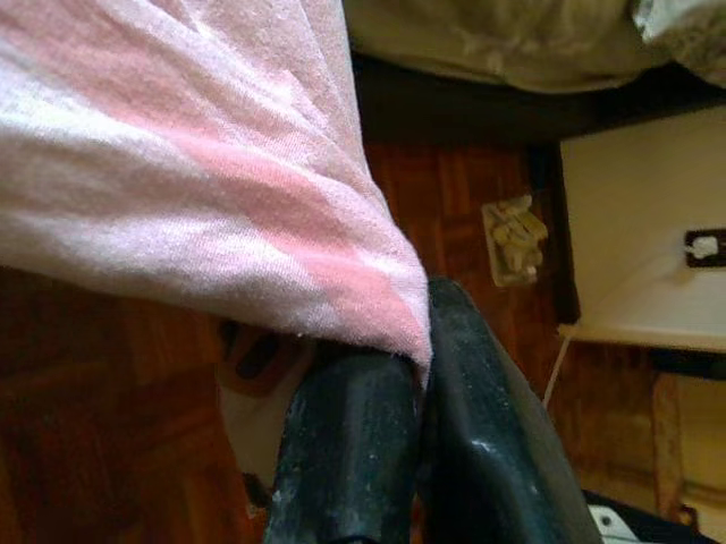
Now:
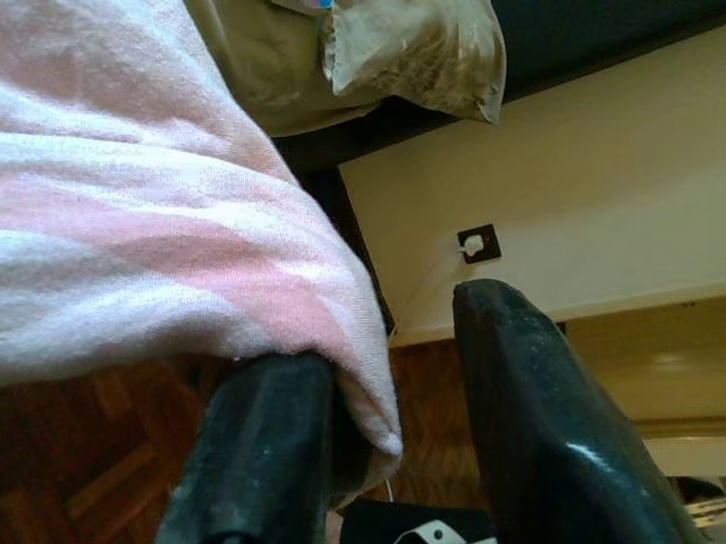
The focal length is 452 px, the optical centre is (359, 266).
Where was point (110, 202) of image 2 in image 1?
moved
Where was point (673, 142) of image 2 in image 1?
out of view
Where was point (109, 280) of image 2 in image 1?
moved
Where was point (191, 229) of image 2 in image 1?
moved
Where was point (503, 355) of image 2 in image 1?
on the gripper
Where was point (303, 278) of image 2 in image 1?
moved
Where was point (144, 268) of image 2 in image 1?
moved
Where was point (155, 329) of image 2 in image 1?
moved
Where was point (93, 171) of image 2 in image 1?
moved
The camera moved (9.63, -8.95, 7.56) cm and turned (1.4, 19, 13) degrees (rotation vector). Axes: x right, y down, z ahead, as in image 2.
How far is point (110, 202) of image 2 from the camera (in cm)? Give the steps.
Same point in image 1: it moved, so can't triangulate
Depth: about 7.0 cm
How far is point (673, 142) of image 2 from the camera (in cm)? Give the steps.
Same point in image 1: out of view, so can't triangulate
Depth: about 84.1 cm
